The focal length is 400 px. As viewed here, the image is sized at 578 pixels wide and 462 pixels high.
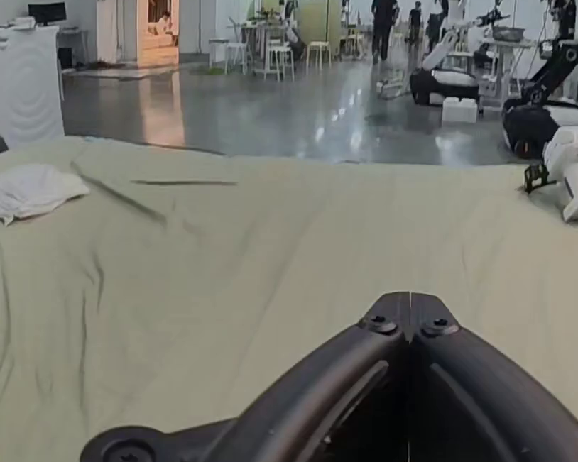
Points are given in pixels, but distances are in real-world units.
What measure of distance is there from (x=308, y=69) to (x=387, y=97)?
204.6 cm

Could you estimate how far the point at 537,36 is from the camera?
10.383 feet

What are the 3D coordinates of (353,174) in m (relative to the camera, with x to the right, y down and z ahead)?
(0.150, -0.133, 0.936)

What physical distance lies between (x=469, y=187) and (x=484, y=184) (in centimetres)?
4.9

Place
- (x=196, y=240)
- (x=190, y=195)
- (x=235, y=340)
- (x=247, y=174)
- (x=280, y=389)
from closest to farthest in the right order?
(x=280, y=389) < (x=235, y=340) < (x=196, y=240) < (x=190, y=195) < (x=247, y=174)

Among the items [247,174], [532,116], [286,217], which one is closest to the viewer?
[286,217]

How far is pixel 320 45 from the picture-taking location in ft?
19.912

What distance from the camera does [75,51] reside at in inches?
248.37

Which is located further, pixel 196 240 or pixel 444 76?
pixel 444 76

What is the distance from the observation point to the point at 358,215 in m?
0.748

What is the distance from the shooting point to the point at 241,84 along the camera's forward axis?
192.05 inches

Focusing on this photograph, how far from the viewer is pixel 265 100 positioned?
4103 mm

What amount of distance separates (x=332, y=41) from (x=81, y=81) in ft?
13.668

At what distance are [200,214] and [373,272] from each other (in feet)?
1.155

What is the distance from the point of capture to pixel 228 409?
1.310ft

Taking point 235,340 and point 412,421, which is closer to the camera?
point 412,421

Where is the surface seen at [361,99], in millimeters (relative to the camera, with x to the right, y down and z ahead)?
(733, -1356, 3986)

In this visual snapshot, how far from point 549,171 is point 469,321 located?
470 millimetres

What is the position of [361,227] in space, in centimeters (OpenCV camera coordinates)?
(12.6, -0.5, 71.0)

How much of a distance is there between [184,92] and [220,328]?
180.49 inches

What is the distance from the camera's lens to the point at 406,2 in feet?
19.316

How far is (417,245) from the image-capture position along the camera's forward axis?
2.093ft

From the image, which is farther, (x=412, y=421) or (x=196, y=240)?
(x=196, y=240)
